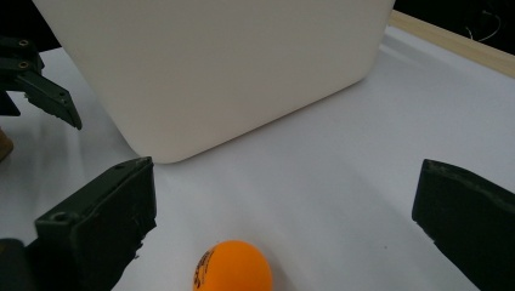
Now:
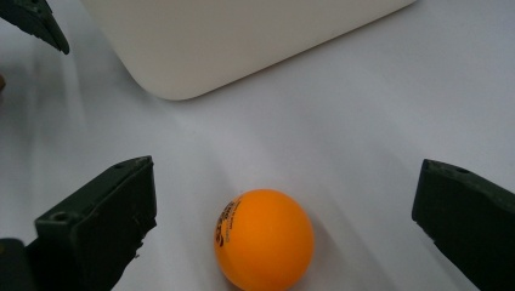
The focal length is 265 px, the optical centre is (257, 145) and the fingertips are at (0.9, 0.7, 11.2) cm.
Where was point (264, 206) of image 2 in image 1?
[233, 254]
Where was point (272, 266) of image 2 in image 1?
out of view
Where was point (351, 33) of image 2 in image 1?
[312, 105]
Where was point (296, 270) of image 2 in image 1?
out of view
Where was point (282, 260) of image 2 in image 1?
out of view
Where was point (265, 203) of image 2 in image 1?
[234, 251]
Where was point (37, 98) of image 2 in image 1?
[42, 160]
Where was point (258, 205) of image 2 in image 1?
[228, 254]
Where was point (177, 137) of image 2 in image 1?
[165, 195]
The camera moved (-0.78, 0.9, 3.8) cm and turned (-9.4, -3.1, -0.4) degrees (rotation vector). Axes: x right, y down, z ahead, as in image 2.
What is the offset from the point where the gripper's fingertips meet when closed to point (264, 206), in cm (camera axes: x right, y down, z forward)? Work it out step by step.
Match in image 1: (233, 254)
Lens distortion: small
With the camera's turn undone = (233, 254) rotated by (9.4, 3.1, 0.4) degrees = (248, 206)
Disparity in x = 248 - 264 = -16 px
Pixels from centre = 248 - 257 = -9 px
Depth = (focal length * move right - pixels from centre * move ahead) / disparity = (265 * (-0.78) - (-9) * 3.8) / (-16) = (-206.7 - (-34.2)) / (-16) = -172.5 / (-16) = 10.8 cm
Right of the camera = (x - centre x) * depth / focal length = (264 - 257) * 10.8 / 265 = 0.3 cm
Down from the camera = (y - centre y) * depth / focal length = (206 - 145) * 10.8 / 265 = 2.5 cm
From the fingertips = (right, down, depth) - fingertips = (0.3, 2.5, 10.8) - (0.9, 0.7, 11.2) = (-0.6, 1.8, -0.4) cm
Between the fingers? maybe
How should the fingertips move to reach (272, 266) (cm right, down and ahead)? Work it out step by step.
Match in image 1: out of view, so can't triangulate
Depth by eye: about 9.3 cm
Right of the camera = (x - centre x) * depth / focal length = (272 - 257) * 9.3 / 265 = 0.5 cm
Down from the camera = (y - centre y) * depth / focal length = (266 - 145) * 9.3 / 265 = 4.2 cm
From the fingertips = (right, down, depth) - fingertips = (0.5, 4.2, 9.3) - (0.9, 0.7, 11.2) = (-0.4, 3.5, -1.9) cm
Between the fingers? no
